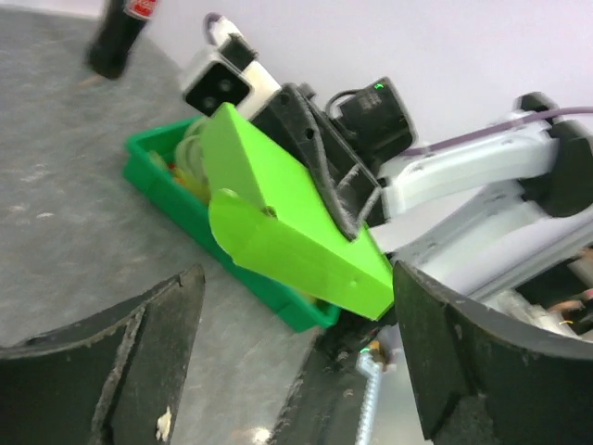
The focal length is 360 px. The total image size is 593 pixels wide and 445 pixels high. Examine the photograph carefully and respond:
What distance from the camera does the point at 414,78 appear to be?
27.98 inches

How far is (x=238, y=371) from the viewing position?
1.414 feet

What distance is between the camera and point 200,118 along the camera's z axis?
0.595 m

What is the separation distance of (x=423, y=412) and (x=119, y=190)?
0.477m

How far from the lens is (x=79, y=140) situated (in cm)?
49.0

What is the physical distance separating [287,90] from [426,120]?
0.564 m

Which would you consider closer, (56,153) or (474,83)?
(56,153)

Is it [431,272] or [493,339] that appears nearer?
[493,339]

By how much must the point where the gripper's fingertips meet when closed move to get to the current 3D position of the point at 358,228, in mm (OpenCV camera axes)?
(34, -17, 57)

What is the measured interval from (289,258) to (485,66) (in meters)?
0.692

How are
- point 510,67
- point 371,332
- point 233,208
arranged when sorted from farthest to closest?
point 510,67
point 371,332
point 233,208

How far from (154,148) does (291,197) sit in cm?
41.8

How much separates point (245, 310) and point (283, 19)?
0.590 meters

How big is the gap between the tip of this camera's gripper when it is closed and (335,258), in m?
0.026

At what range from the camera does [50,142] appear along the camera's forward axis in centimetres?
45.8

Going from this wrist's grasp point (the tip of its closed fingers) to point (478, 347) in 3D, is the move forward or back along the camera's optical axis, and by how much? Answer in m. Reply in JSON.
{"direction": "back", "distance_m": 0.072}

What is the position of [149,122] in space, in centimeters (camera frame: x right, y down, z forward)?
(-26.1, -17.2, 61.7)

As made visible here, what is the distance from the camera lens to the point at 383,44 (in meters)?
0.704

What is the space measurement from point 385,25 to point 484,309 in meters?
0.726

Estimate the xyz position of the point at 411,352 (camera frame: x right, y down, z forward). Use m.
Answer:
(0.037, 0.044, 0.124)

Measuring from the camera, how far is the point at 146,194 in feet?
1.629

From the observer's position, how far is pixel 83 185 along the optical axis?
1.474ft

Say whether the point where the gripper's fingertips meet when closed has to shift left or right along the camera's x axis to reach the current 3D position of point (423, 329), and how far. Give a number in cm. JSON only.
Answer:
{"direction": "right", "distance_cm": 4.0}

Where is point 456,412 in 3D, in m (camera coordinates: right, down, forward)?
(0.038, 0.046, 0.089)

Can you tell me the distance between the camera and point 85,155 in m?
0.481

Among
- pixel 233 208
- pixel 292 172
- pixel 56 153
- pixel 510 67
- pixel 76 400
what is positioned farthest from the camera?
pixel 510 67
